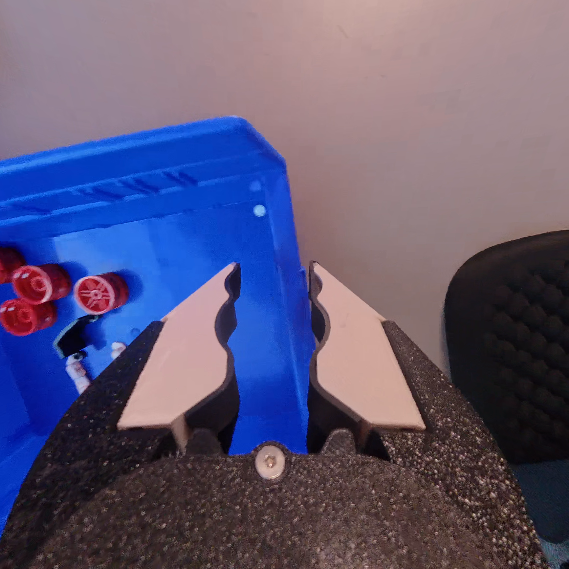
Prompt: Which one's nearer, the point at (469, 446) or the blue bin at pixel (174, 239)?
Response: point at (469, 446)

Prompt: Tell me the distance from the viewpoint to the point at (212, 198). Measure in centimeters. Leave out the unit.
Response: 18

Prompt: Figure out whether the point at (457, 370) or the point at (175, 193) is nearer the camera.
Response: point at (175, 193)

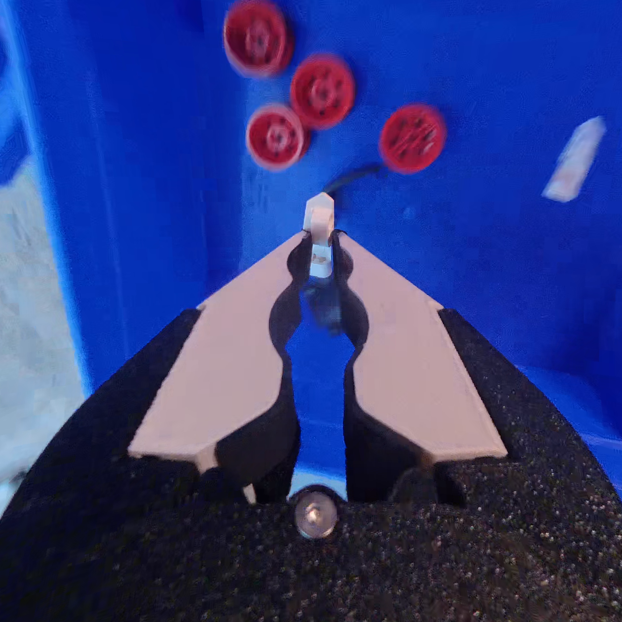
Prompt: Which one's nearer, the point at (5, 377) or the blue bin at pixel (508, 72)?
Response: blue bin at pixel (508, 72)

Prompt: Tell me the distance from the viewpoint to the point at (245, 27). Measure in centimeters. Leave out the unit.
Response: 17

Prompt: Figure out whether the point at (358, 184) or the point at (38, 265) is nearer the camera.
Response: point at (358, 184)

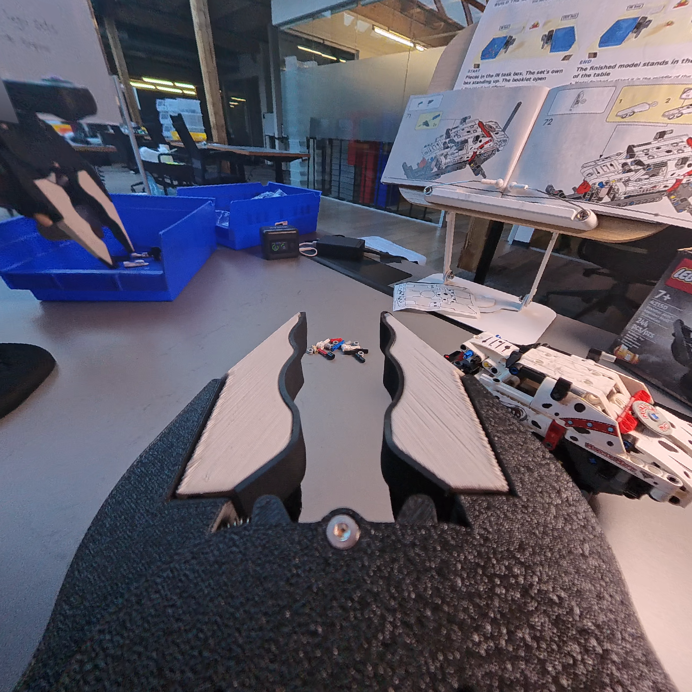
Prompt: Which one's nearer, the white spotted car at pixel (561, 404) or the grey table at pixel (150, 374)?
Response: white spotted car

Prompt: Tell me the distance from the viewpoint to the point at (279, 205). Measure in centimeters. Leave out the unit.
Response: 68

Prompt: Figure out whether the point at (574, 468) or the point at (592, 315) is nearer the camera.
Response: point at (574, 468)

